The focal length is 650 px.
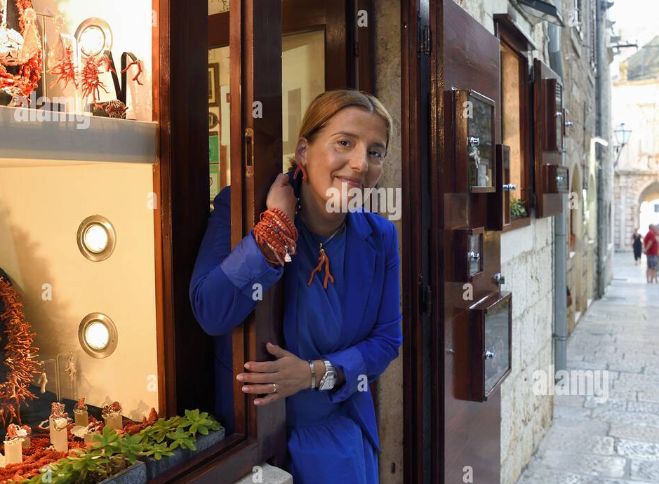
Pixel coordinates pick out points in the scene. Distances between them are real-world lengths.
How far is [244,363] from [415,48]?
1.67 m

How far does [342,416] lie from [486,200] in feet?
5.86

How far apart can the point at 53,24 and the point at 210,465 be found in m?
1.19

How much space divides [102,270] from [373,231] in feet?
2.60

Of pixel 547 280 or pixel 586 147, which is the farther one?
pixel 586 147

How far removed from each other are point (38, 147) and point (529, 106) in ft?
13.6

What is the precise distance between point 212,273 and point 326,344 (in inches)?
17.6

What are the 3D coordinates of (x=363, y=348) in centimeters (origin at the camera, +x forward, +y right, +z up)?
(190, 10, -31)

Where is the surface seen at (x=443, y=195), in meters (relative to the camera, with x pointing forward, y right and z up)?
(2.89, 0.51, 0.21)

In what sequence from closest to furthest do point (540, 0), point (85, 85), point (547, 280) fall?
point (85, 85), point (540, 0), point (547, 280)

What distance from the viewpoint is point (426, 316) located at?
291cm

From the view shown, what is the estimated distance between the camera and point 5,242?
1715mm

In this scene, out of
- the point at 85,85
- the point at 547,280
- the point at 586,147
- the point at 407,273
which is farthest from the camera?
the point at 586,147

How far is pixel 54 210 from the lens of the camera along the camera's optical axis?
5.77 feet

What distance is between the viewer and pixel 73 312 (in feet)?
5.81

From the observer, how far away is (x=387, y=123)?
75.9 inches

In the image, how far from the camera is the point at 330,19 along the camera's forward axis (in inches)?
115

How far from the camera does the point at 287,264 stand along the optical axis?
190 cm

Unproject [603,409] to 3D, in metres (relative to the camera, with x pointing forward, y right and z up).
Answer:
(6.27, 2.68, -1.63)

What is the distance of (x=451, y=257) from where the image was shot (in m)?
3.00

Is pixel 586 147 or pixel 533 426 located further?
pixel 586 147

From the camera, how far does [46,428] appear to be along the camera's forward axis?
1.63m
